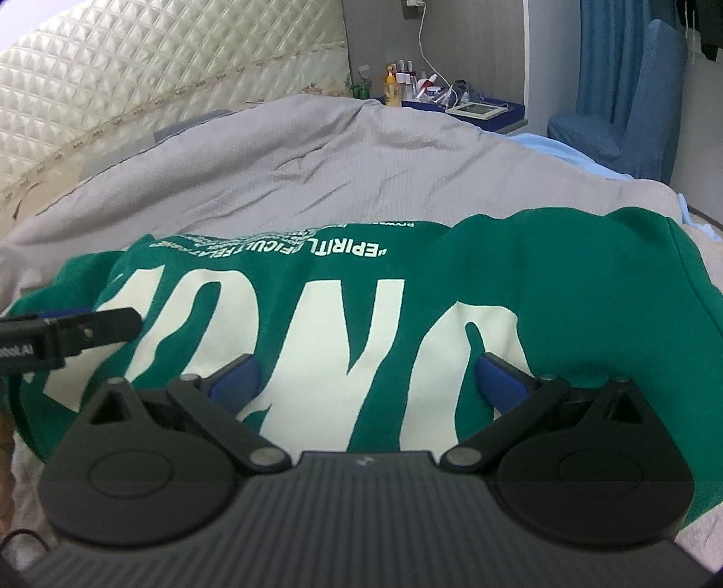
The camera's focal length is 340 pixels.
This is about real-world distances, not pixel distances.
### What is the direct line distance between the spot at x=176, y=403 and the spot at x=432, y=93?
128.0 cm.

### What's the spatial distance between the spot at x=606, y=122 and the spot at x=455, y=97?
97.2 cm.

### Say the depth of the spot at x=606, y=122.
125.0 cm.

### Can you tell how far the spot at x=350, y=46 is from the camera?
90.7 cm.

